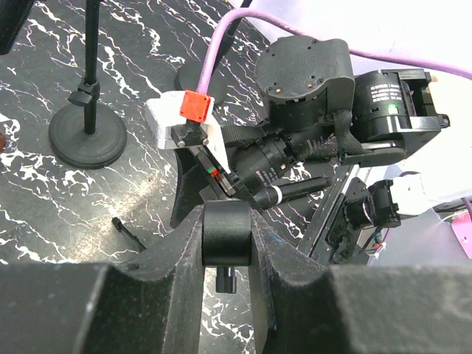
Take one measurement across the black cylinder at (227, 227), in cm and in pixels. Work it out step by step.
True span ≈ 3.0 cm
Opposite edges: (227, 200), (227, 266)
Span in the image = 266 - 200 = 66 px
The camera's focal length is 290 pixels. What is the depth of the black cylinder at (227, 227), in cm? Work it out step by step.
Distance = focal length * true span / span in the image = 290 * 3.0 / 66 = 13.2 cm
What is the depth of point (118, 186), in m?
0.464
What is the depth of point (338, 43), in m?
0.207
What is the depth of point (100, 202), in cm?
44.5
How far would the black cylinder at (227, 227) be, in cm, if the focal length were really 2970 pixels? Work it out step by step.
Distance = focal length * true span / span in the image = 2970 * 3.0 / 66 = 135.0 cm
